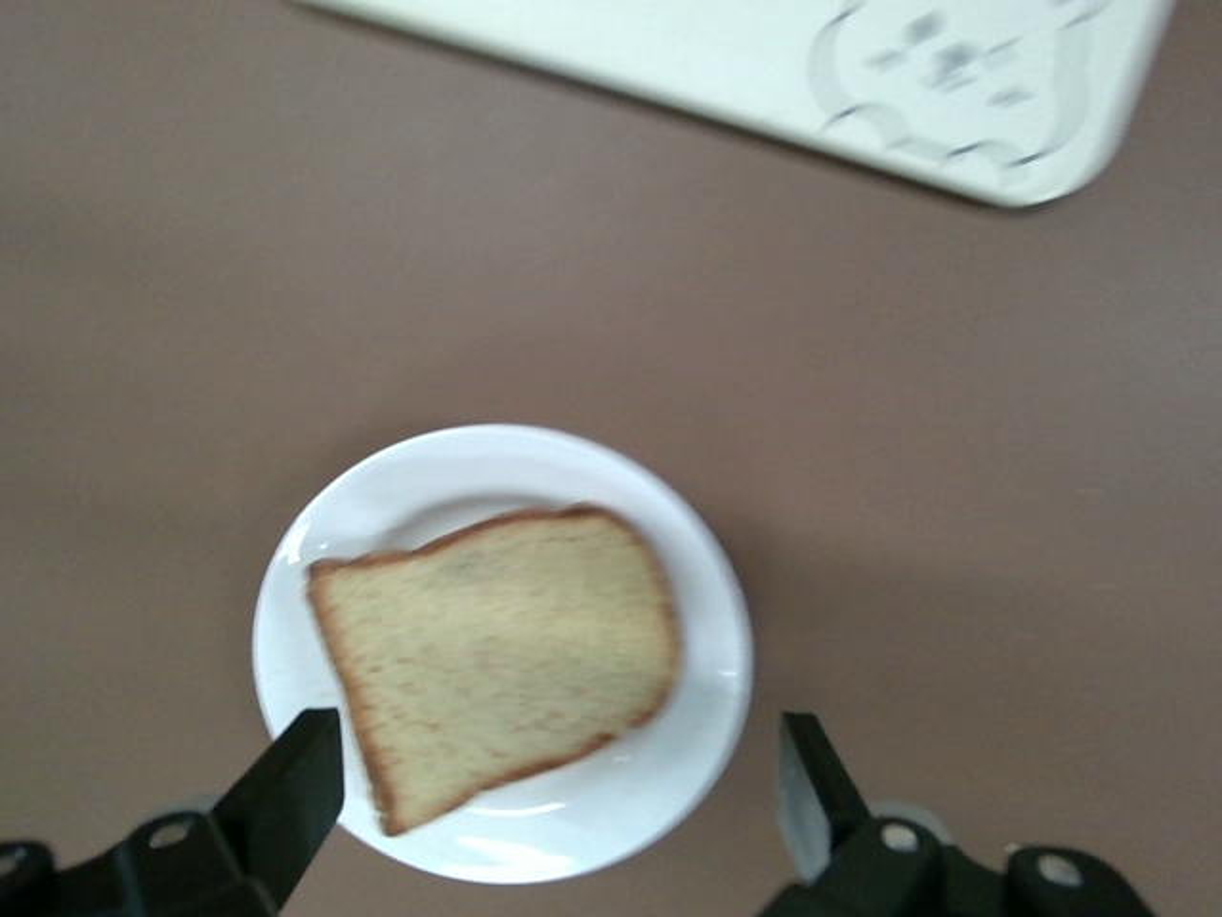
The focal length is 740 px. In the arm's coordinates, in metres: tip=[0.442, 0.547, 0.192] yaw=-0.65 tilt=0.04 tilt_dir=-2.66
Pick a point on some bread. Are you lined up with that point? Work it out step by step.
Bread: at (493, 650)
Going straight down, the gripper lands at: (592, 546)
Gap right in the picture ~ -0.043 m
Gap up in the picture ~ -0.041 m
Picture right, in the arm's axes = (cos(yaw), sin(yaw)) = (cos(-0.65), sin(-0.65)) = (0.796, -0.605)
Picture up, in the arm's axes = (-sin(yaw), cos(yaw)) = (0.605, 0.796)
Move = gap right * picture right + gap up * picture up = -0.043 * (0.796, -0.605) + (-0.041) * (0.605, 0.796) = (-0.059, -0.007) m
Goal = tip + move = (0.442, 0.547) + (-0.059, -0.007) = (0.383, 0.540) m
Distance to move = sqrt((-0.059)**2 + (-0.007)**2) = 0.059 m
Lined up (within 0.02 m)? 0.059 >= 0.02, so no
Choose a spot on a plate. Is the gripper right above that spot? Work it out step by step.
Plate: at (566, 822)
Going straight down, the gripper lands at: (592, 546)
Gap right in the picture ~ -0.017 m
Gap up in the picture ~ -0.146 m
Picture right, in the arm's axes = (cos(yaw), sin(yaw)) = (cos(-0.65), sin(-0.65)) = (0.796, -0.605)
Picture up, in the arm's axes = (-sin(yaw), cos(yaw)) = (0.605, 0.796)
Move = gap right * picture right + gap up * picture up = -0.017 * (0.796, -0.605) + (-0.146) * (0.605, 0.796) = (-0.102, -0.106) m
Goal = tip + move = (0.442, 0.547) + (-0.102, -0.106) = (0.340, 0.441) m
Distance to move = sqrt((-0.102)**2 + (-0.106)**2) = 0.147 m
Lined up (within 0.02 m)? 0.147 >= 0.02, so no
